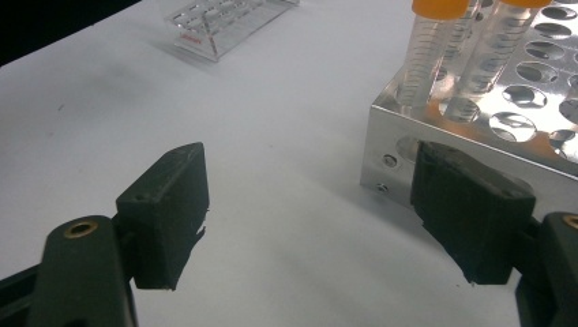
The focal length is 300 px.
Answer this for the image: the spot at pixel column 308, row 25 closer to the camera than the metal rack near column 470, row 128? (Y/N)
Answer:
N
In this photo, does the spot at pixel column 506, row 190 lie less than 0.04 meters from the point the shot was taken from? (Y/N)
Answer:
N
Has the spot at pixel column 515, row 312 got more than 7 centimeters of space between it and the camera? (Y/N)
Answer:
Y
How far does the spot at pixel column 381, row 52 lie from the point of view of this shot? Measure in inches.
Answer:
12.2
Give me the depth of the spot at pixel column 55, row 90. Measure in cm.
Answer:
32.3
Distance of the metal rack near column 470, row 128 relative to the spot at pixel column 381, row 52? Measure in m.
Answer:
0.199
